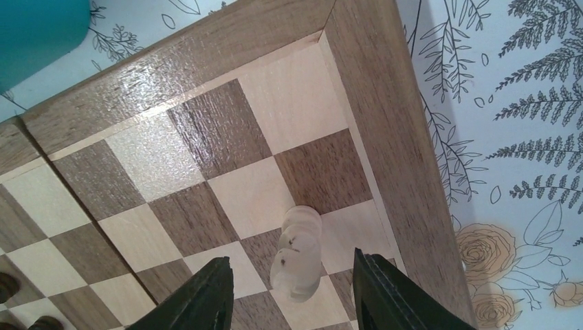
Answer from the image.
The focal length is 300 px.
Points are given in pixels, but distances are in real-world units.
Between pixel (163, 185) and pixel (137, 24), what's the distance? Roughly is fine. Spell it out. -> three inches
how far pixel (113, 138) from pixel (505, 111)
Roughly is fine. Spell it out. -> six inches
depth from camera for pixel (137, 24)
Roughly is fine. Spell it out. -> five inches
depth of pixel (67, 211)
Roughly is fine. Spell it out. -> five inches
depth from camera for pixel (472, 142)
Roughly is fine. Spell it out. -> five inches
So how far away from us is pixel (505, 111) in this picture? Roughly is fine. Spell it out. -> five inches
Range to pixel (21, 143)? Roughly is fine. Spell it out. -> five inches
